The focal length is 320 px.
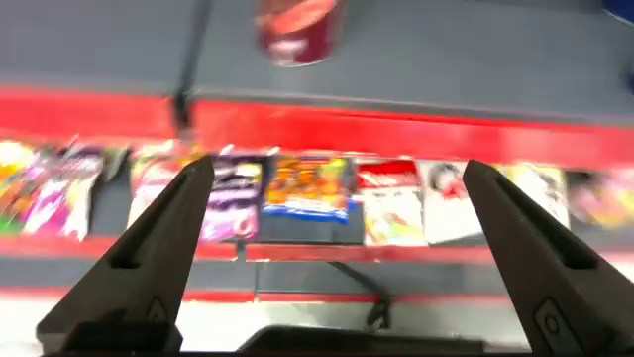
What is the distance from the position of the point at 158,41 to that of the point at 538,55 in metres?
0.324

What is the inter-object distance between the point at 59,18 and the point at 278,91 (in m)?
0.184

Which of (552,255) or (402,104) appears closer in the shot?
(552,255)

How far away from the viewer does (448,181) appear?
25.62 inches

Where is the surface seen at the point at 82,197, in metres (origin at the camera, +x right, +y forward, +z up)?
(-0.392, 0.538, -0.022)

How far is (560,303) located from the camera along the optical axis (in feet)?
0.256

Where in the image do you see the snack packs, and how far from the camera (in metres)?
(312,188), 0.605 metres

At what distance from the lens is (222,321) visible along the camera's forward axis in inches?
35.84

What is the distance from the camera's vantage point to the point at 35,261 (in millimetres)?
562

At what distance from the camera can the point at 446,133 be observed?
24.8 centimetres

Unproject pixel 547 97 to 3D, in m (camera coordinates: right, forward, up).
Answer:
(0.189, 0.262, 0.071)

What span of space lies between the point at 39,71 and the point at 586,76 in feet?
1.430

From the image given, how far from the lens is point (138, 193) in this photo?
56.0 centimetres

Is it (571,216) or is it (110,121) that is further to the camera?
(571,216)

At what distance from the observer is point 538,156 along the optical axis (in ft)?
0.883

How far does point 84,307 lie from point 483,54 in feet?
1.049

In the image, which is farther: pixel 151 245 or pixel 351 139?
pixel 351 139

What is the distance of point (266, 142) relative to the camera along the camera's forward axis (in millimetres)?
247
